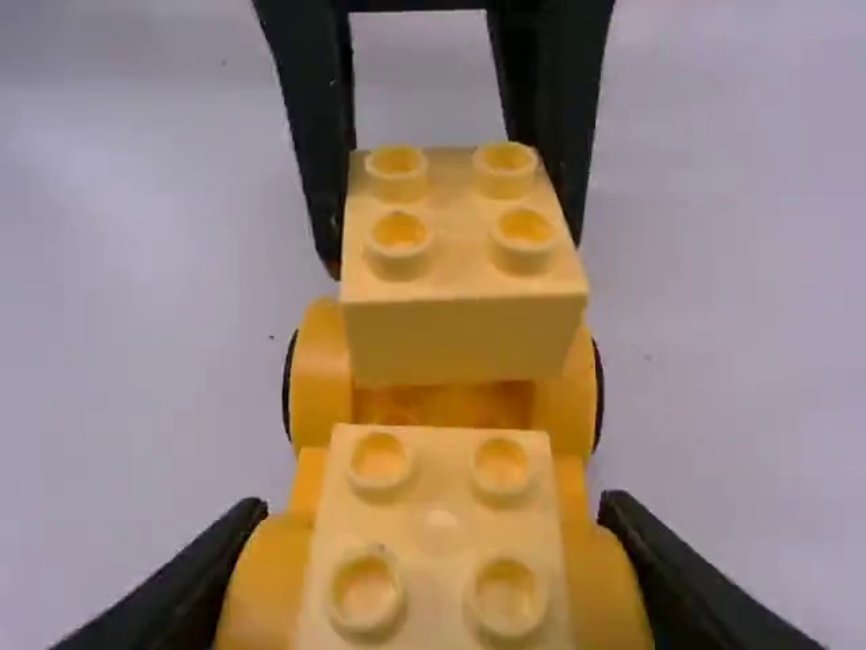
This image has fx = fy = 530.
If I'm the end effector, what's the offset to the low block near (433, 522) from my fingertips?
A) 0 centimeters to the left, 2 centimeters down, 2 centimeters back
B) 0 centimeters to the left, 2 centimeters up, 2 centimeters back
B) 0 centimeters to the left, 2 centimeters up, 2 centimeters back
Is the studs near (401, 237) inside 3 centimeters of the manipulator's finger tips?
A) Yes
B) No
B) No
